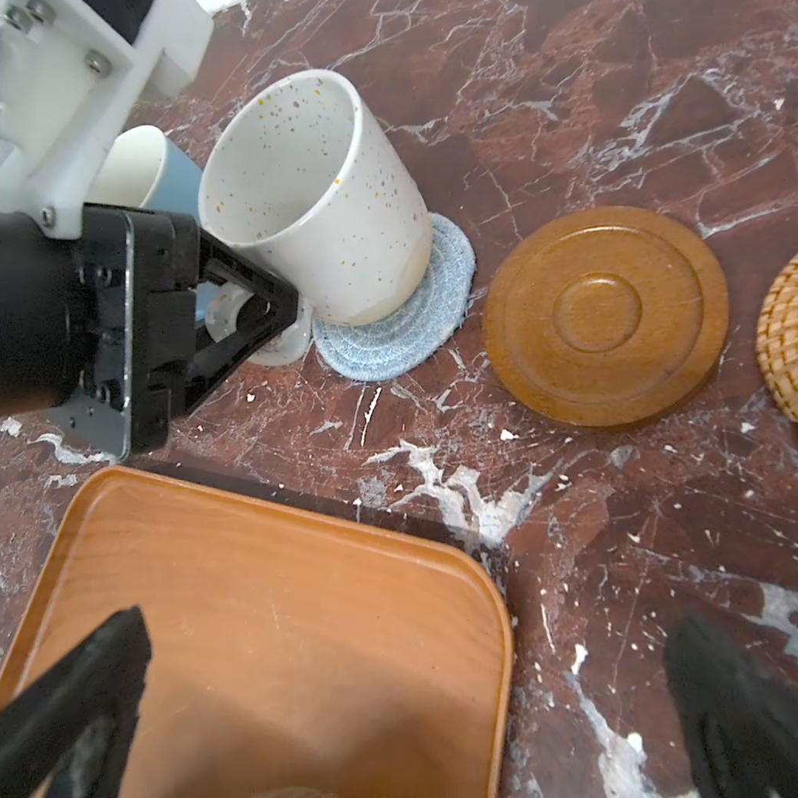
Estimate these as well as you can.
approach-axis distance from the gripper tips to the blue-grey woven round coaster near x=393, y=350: 200 mm
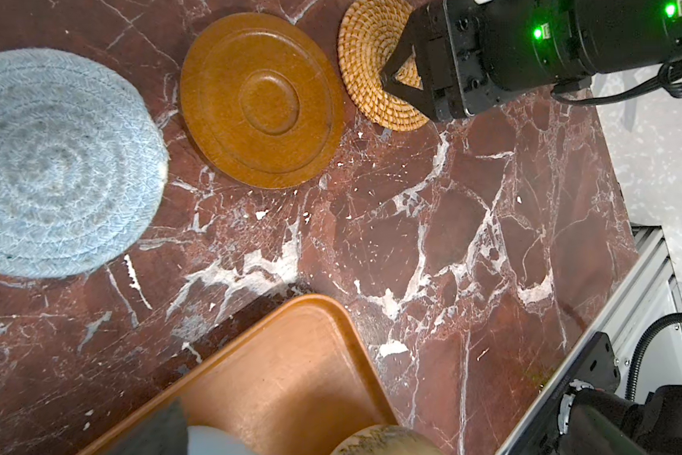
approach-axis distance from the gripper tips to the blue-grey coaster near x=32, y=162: 127 mm
